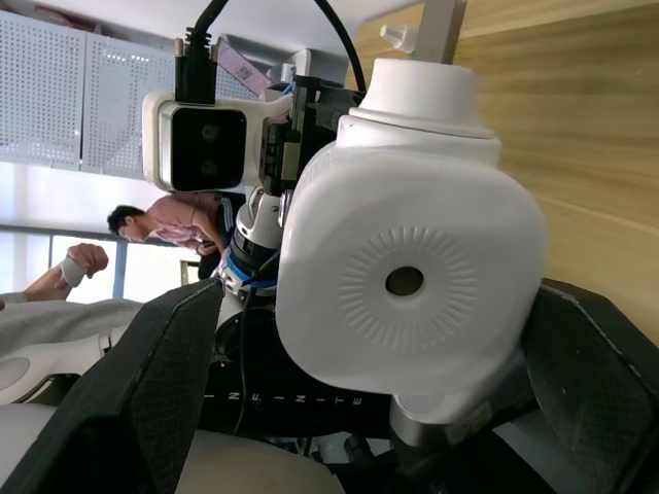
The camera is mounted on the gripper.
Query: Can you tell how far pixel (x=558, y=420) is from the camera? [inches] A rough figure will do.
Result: 3
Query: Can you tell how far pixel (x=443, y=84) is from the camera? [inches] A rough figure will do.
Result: 3
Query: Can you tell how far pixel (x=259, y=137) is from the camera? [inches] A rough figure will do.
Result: 9
